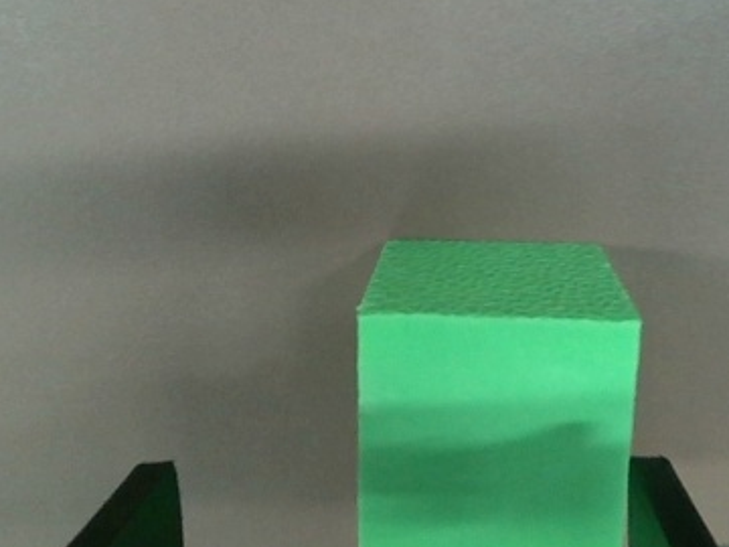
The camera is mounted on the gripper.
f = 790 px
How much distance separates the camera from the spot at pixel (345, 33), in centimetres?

20.5 centimetres.

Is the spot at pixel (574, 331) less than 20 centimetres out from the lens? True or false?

True.

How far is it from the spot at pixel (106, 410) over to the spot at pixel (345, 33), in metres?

0.134 metres.

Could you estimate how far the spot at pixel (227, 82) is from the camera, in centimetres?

21.5 centimetres.

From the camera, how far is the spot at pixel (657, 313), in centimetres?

21.5 centimetres.

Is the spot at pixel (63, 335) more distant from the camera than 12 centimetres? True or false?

True.

